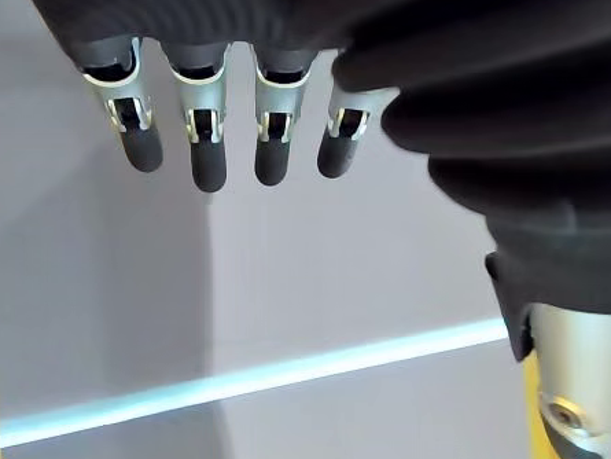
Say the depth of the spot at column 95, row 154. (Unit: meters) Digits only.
0.654
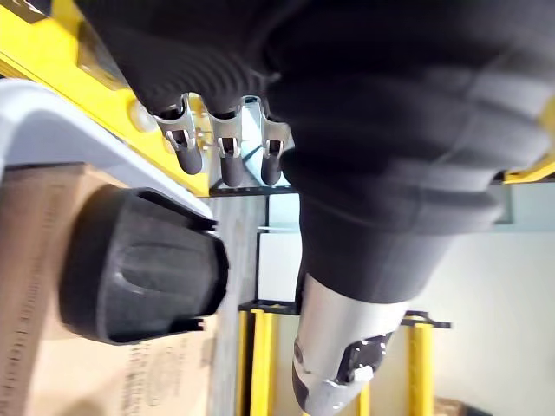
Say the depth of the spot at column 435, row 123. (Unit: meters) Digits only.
0.068
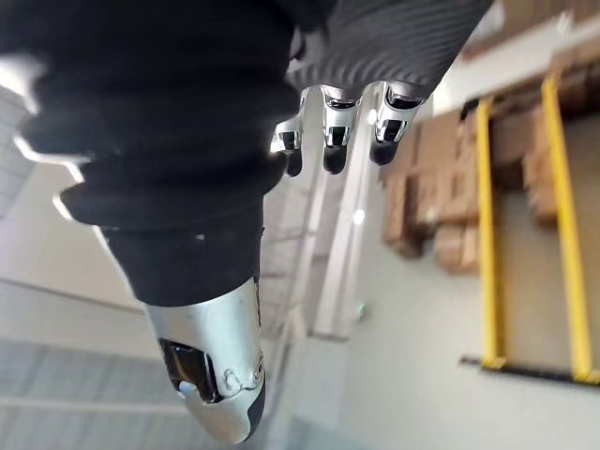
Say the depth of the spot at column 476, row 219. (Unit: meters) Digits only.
1.369
